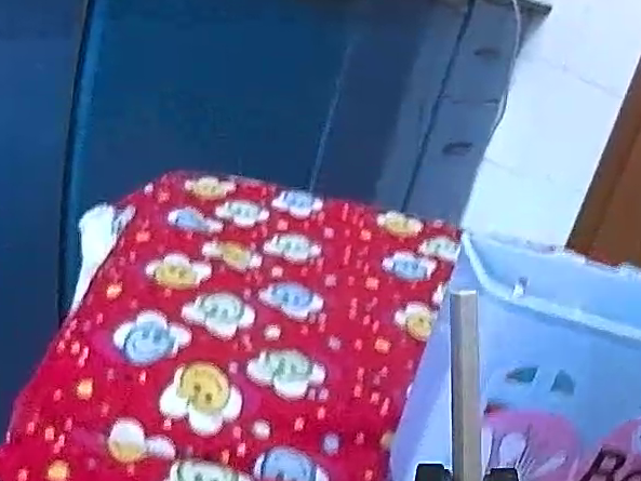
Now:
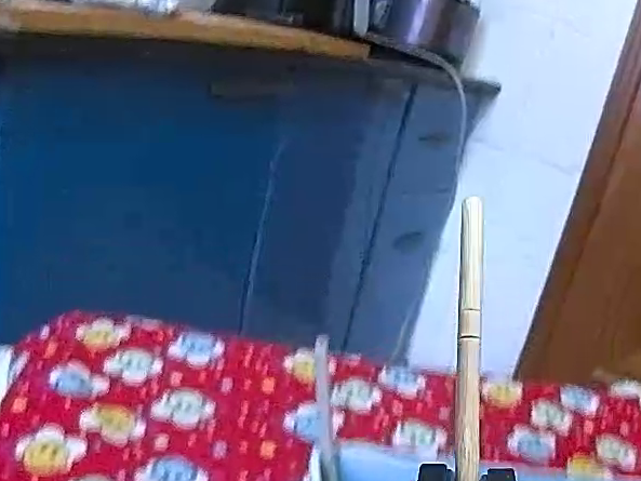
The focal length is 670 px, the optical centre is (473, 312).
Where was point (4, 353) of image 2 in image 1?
[105, 210]
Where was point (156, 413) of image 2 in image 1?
[269, 249]
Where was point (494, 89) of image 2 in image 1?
[545, 9]
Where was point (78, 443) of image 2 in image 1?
[203, 267]
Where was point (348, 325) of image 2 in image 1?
hidden
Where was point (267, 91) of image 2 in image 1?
out of view
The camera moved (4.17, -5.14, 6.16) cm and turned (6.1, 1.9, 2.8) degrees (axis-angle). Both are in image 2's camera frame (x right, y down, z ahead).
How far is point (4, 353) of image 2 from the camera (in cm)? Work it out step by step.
In image 1: (105, 210)
Lens distortion: too large to triangulate
Depth ≈ 43.5 cm
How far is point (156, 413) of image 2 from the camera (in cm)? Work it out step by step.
In image 1: (269, 249)
Lens distortion: too large to triangulate
Depth ≈ 37.9 cm
